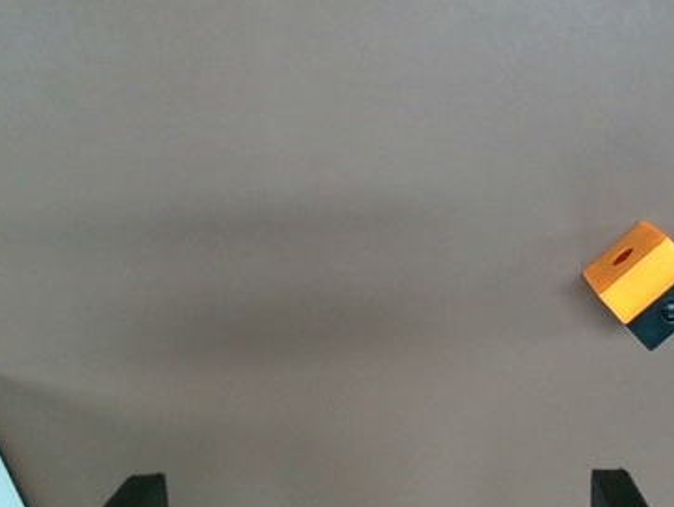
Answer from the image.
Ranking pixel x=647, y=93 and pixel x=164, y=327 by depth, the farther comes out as pixel x=164, y=327.
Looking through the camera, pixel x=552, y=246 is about 24.3 in away.
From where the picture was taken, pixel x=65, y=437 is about 28.8 in away.
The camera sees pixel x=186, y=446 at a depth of 28.2 in.
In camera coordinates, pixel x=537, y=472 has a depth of 26.4 in.
